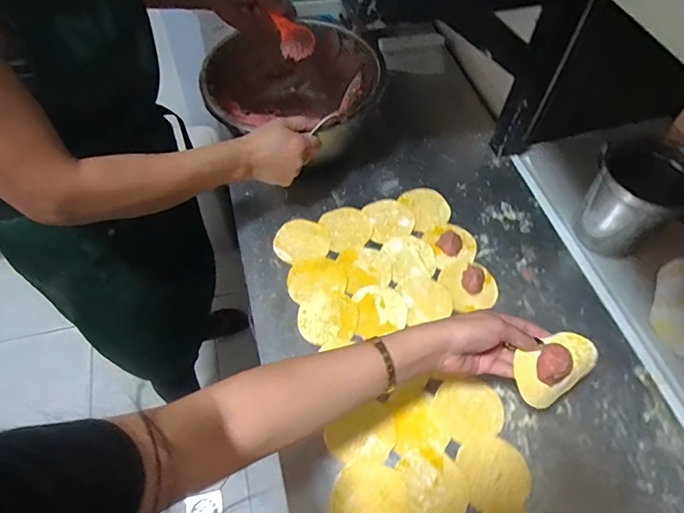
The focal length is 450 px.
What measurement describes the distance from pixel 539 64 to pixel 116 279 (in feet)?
2.306

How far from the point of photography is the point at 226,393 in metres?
0.351

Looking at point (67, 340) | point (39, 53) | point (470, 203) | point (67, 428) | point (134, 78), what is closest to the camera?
point (67, 428)

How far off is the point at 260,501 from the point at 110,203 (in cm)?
102.6

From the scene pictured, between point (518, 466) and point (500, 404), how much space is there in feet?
0.234

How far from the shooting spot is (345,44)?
0.779 m

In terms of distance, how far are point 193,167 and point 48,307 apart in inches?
49.38

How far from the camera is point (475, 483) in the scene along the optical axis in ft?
1.651

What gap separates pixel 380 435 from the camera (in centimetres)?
52.8

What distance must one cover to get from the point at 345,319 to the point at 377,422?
0.468 ft

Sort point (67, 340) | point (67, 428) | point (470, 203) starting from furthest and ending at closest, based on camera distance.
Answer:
1. point (67, 340)
2. point (470, 203)
3. point (67, 428)

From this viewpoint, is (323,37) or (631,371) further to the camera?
(323,37)

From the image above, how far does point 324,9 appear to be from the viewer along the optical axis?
0.973 meters

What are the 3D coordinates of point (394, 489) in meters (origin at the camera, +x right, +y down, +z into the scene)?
(0.059, 0.264, 0.497)

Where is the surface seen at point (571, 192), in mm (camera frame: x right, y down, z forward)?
(384, -106, 770)

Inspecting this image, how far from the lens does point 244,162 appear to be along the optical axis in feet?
1.939

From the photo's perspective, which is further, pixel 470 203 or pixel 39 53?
pixel 470 203

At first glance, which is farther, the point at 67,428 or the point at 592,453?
the point at 592,453

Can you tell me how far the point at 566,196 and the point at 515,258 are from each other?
178 millimetres

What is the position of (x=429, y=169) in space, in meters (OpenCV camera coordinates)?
(0.147, -0.145, 0.768)

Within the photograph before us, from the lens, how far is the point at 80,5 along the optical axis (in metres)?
0.506

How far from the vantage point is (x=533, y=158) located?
800 mm

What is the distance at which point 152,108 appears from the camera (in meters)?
0.644
